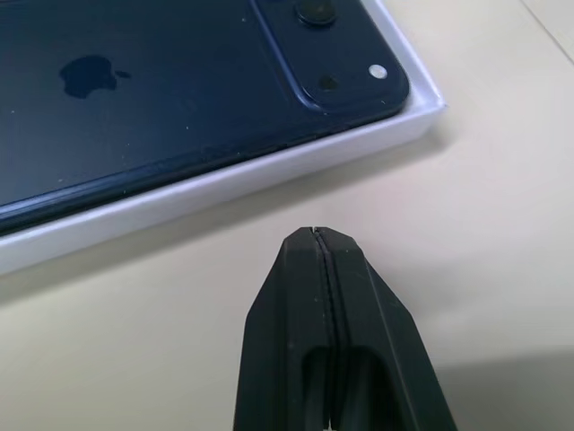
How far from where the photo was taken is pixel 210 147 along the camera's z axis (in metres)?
0.104

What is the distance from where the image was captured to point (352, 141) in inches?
4.67

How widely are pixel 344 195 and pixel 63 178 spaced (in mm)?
84

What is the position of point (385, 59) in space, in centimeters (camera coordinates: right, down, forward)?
(3.7, -5.6, 12.6)

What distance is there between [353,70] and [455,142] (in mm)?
51

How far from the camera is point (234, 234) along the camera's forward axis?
0.364 feet

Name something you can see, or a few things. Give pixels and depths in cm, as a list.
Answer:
- shallow white box (225, 184): 10.7 cm

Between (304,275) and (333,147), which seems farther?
(333,147)

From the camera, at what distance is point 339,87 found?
0.389ft

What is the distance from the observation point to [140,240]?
0.109 metres

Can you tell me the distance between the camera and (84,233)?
0.318ft

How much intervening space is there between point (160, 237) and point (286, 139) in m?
0.049

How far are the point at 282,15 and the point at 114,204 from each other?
8.8 centimetres

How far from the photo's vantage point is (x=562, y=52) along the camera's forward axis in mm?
161

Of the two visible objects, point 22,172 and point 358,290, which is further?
point 22,172

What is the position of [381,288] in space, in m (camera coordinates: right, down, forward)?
(0.020, 0.015, 0.070)

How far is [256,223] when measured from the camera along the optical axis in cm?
11.3
